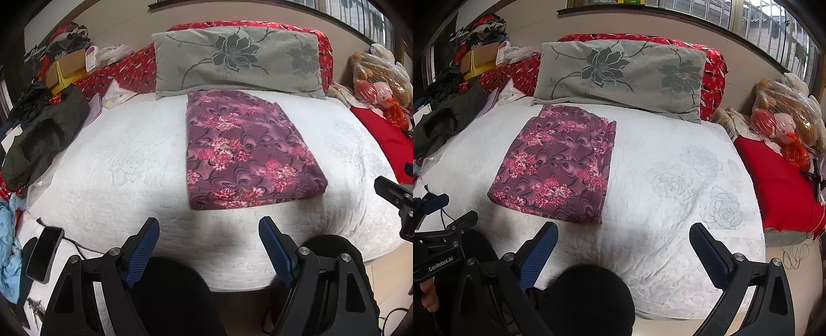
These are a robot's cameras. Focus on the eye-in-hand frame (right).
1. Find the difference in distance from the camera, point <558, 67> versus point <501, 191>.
0.226 meters
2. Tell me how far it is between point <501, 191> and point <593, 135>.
0.227 meters
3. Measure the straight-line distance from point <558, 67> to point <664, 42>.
0.412 meters
